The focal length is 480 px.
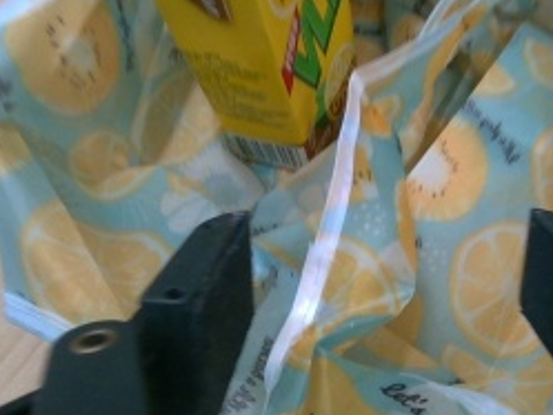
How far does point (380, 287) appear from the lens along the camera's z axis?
5.73 inches

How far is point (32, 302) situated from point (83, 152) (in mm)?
71

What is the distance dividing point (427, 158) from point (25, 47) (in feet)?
0.499

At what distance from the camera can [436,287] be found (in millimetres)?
171

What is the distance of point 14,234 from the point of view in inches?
6.86

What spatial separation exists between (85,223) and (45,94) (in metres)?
0.052

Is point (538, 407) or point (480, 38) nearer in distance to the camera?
point (538, 407)

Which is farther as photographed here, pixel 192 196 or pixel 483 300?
pixel 192 196

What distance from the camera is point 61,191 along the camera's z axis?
20.1 cm

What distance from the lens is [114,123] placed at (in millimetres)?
227

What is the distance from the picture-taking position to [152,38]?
9.21 inches

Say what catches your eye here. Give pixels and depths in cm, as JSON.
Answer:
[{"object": "cloth", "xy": [334, 227], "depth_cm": 14.9}]

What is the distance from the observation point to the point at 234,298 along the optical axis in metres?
0.089

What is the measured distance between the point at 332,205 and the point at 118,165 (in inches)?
4.61

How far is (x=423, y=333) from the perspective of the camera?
0.170 metres

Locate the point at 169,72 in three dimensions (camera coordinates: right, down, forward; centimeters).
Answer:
(-5.1, -6.6, 24.4)

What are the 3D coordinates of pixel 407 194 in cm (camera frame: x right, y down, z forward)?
(4.8, -0.5, 17.2)

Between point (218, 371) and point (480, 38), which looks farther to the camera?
point (480, 38)
